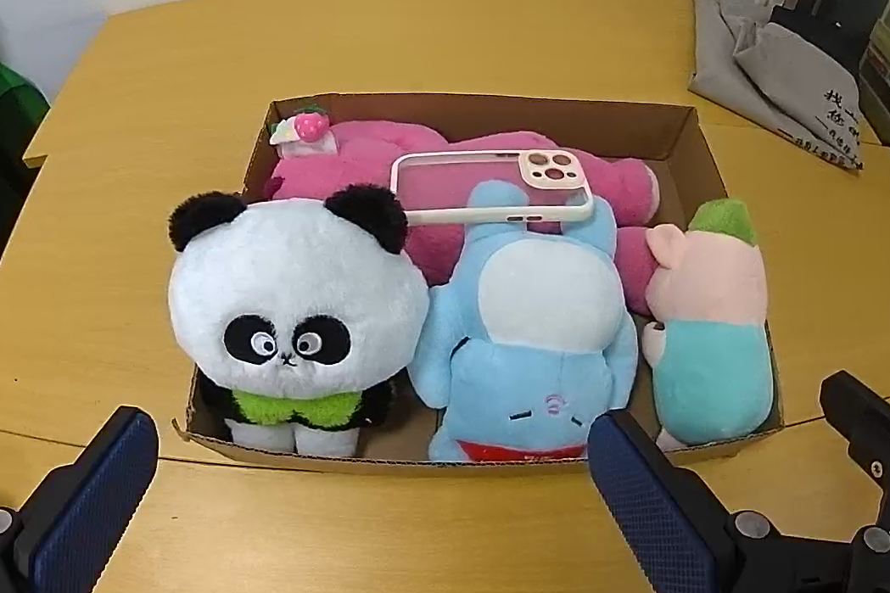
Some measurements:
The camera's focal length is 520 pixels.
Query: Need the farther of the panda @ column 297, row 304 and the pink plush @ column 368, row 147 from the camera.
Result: the pink plush
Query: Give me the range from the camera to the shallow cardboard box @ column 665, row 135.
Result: 50.2 centimetres
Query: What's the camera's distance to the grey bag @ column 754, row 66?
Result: 56.2 centimetres
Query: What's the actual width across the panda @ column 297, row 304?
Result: 16.2 centimetres
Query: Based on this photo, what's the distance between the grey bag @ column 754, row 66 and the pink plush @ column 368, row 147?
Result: 59.4 centimetres
